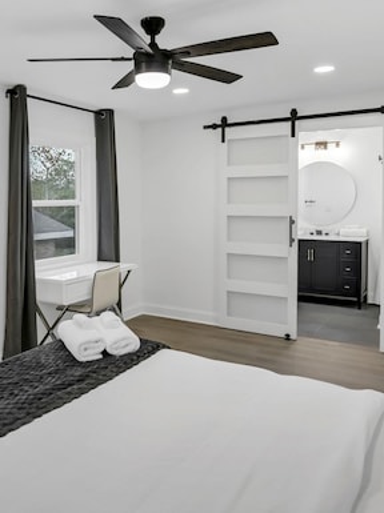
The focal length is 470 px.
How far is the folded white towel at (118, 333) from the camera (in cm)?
243.2
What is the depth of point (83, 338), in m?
2.35
